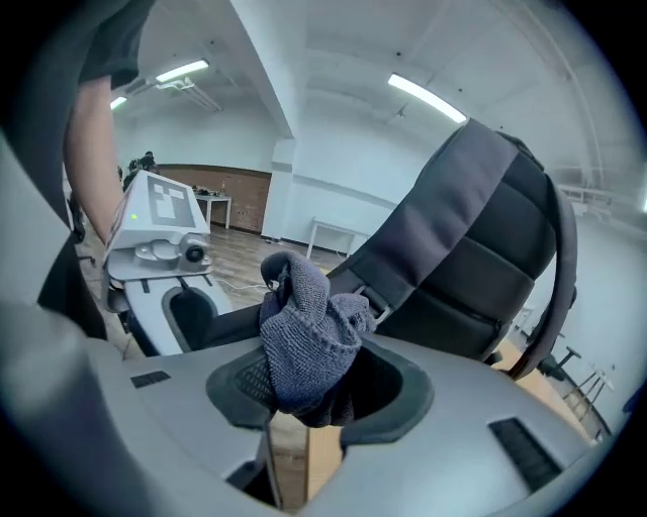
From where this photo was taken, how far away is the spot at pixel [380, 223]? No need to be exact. 3.27 m
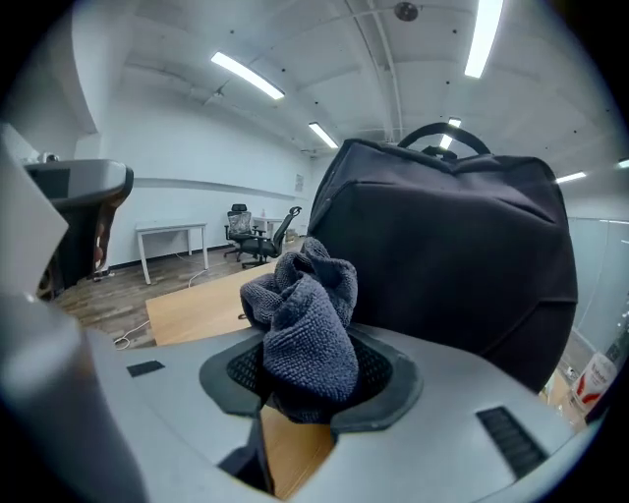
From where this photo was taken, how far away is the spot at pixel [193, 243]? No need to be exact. 2.64 m
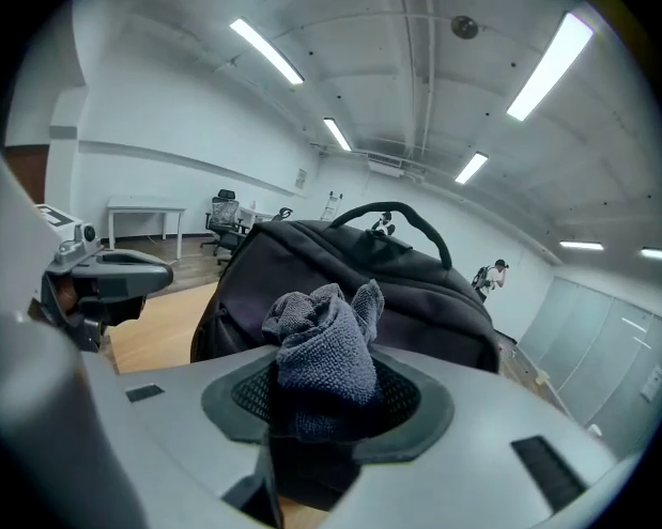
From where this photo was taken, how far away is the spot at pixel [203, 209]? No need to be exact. 2.62 m
